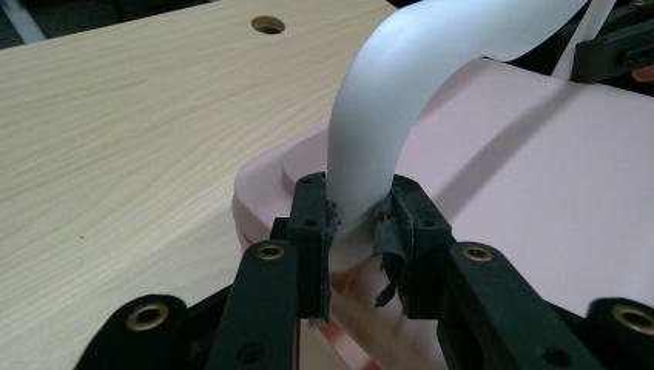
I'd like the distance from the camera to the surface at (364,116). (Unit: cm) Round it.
8cm
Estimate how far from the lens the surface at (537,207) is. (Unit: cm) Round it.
12cm
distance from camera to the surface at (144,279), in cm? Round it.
26cm
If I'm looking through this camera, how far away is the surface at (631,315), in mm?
61mm
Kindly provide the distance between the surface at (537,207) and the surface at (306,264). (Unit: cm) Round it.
10cm
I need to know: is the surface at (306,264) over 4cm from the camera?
Yes
